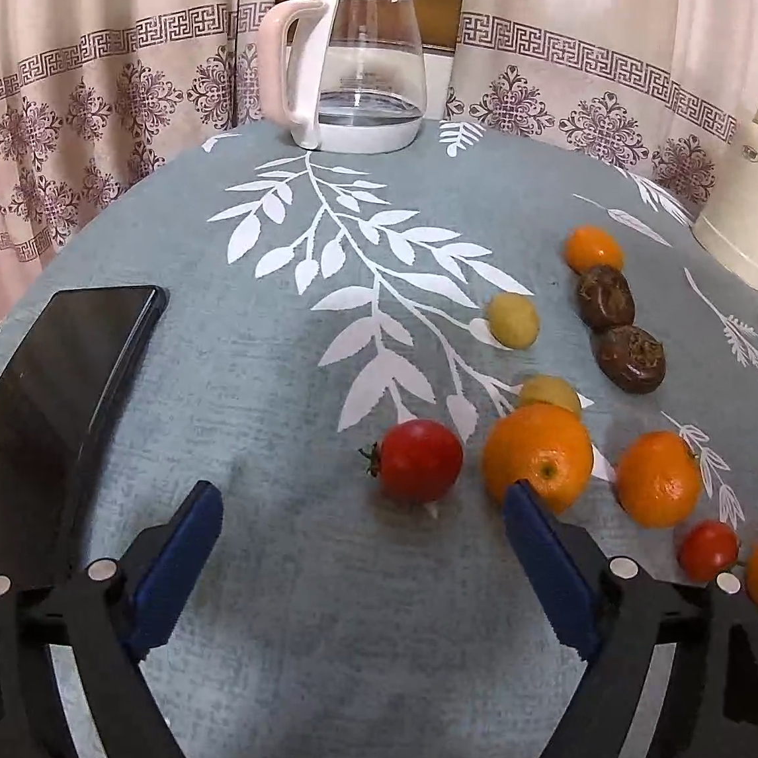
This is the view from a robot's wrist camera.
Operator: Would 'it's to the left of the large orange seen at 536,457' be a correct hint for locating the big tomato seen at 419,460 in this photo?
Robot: yes
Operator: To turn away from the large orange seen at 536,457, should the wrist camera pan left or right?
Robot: left
